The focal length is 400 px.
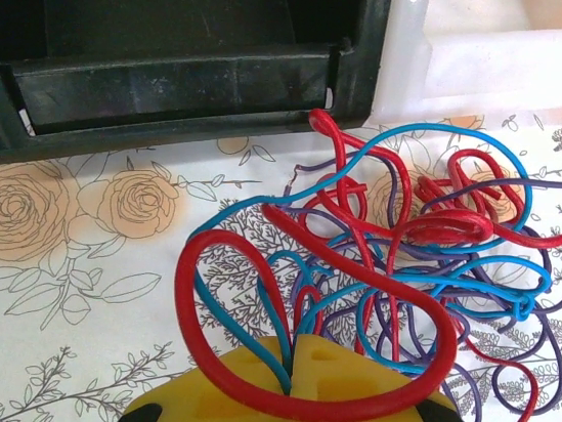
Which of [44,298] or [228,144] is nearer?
[44,298]

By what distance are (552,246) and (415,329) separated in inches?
2.35

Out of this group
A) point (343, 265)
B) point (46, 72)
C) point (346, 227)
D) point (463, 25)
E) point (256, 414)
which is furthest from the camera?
point (463, 25)

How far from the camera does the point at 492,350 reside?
15.6 cm

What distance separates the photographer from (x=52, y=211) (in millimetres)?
140

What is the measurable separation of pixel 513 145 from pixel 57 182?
19.1 cm

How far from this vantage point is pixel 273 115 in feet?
0.424

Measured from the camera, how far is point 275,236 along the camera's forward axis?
0.151 meters

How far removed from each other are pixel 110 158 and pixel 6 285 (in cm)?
5.5

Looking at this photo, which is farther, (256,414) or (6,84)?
(6,84)

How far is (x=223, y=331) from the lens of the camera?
0.461 feet

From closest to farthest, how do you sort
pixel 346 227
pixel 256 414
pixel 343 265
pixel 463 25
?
pixel 256 414 < pixel 343 265 < pixel 346 227 < pixel 463 25

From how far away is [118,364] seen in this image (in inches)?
5.21

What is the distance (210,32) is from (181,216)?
0.077 meters

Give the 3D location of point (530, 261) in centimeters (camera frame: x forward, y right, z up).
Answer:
(15.5, 9.8, -2.0)

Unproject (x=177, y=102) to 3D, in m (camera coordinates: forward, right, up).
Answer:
(0.120, -0.031, 0.032)

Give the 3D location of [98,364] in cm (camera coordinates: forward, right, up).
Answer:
(13.1, -6.1, -5.1)

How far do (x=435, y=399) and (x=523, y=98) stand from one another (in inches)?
5.25

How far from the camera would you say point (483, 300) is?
160 millimetres

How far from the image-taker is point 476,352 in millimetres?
154

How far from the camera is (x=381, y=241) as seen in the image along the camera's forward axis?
0.488 feet

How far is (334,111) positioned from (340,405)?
9.6cm

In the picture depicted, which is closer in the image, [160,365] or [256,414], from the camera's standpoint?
[256,414]
